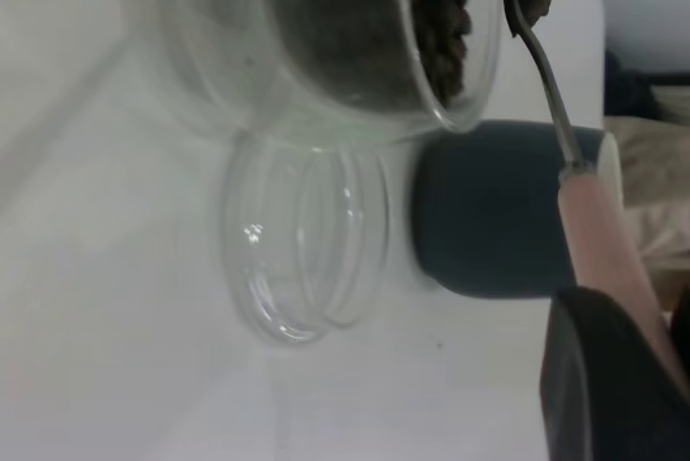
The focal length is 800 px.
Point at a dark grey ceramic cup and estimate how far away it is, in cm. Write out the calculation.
Location: (487, 234)
Edge pixels: (480, 126), (496, 296)
Apparent size = √((496 − 480)² + (296 − 126)²) = 171 px
Actual size ≈ 8.4 cm
Depth = focal length × actual size ÷ apparent size = 800 × 8.4 ÷ 171 = 39.3 cm
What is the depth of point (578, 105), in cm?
77.7
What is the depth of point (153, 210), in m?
0.23
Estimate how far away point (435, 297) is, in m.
0.42
